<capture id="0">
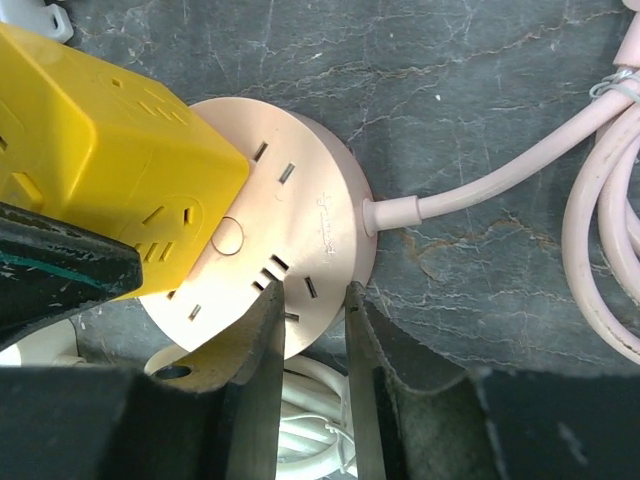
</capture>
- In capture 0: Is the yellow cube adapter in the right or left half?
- left
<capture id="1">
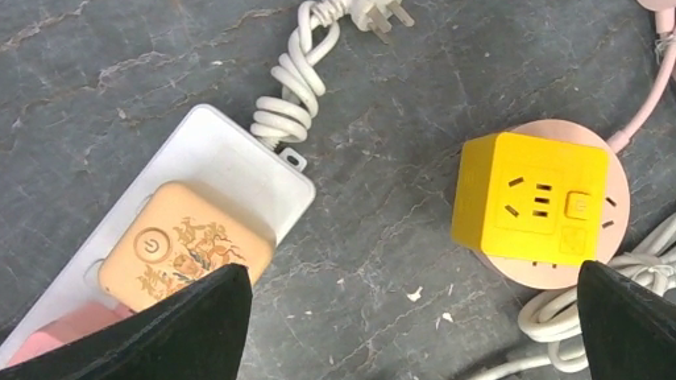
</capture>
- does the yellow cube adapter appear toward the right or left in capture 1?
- right
